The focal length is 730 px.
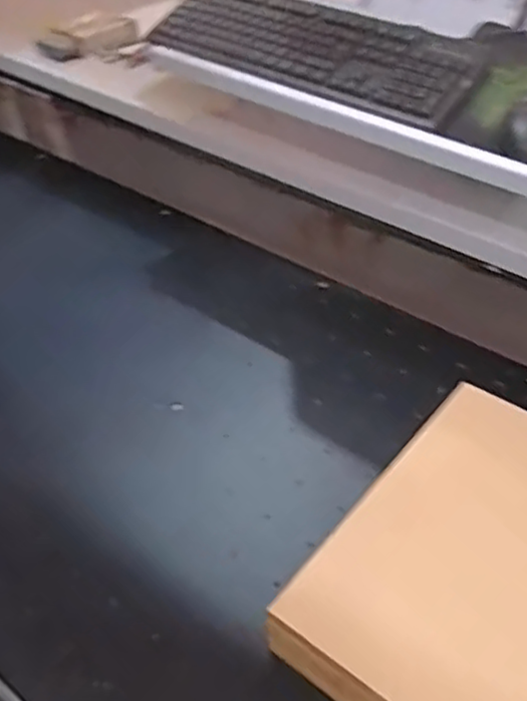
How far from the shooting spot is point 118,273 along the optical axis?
0.953 m

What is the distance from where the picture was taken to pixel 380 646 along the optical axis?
579 millimetres

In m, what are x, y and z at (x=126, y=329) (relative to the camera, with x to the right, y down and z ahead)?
(-0.163, -0.026, 0.873)

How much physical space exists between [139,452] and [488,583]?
0.361 m

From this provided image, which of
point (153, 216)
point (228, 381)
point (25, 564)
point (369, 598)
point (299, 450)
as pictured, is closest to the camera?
point (369, 598)

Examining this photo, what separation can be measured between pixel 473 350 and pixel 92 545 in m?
0.484

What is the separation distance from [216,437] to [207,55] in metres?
0.463

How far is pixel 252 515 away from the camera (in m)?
0.708

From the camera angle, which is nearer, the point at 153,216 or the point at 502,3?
the point at 502,3

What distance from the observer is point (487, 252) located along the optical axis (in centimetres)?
79.8

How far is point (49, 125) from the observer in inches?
67.84

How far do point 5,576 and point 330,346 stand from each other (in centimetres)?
43.2

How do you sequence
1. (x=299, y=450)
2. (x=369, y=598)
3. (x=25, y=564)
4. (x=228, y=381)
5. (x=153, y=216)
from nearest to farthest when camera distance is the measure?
(x=369, y=598)
(x=25, y=564)
(x=299, y=450)
(x=228, y=381)
(x=153, y=216)

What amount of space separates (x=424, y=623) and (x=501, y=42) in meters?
0.651

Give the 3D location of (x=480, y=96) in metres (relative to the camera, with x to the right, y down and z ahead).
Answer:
(0.236, -0.277, 0.772)

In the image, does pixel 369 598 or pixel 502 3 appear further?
pixel 502 3

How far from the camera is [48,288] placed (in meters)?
0.897

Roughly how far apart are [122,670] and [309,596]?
16.7 centimetres

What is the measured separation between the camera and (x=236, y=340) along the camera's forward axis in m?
0.898

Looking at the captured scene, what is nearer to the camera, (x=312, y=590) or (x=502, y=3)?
(x=312, y=590)

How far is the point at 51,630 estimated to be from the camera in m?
0.639

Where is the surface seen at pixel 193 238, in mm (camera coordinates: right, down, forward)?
(-102, -164, 1054)

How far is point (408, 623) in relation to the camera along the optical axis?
0.583 metres
